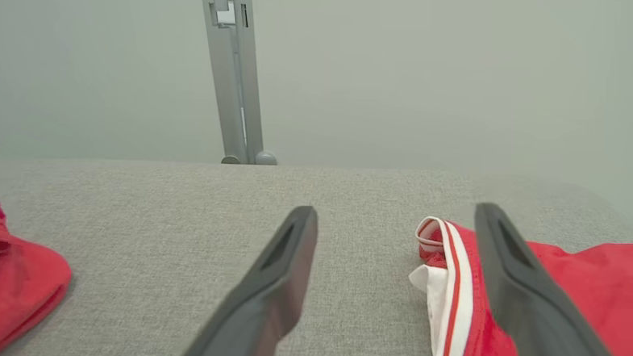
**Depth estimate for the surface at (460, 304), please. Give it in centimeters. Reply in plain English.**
Seen from the camera, the surface at (460, 304) lies at a depth of 22.0 centimeters.

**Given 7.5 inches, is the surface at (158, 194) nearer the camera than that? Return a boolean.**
false

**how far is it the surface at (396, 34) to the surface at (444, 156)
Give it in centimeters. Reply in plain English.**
Straight-line distance, the surface at (396, 34) to the surface at (444, 156): 24.8 centimeters.

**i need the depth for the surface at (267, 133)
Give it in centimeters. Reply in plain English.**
The distance from the camera to the surface at (267, 133) is 78.2 centimeters.

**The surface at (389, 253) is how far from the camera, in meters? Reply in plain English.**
The depth of the surface at (389, 253) is 0.311 meters.

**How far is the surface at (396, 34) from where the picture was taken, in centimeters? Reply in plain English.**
The distance between the lens and the surface at (396, 34) is 66.1 centimeters.

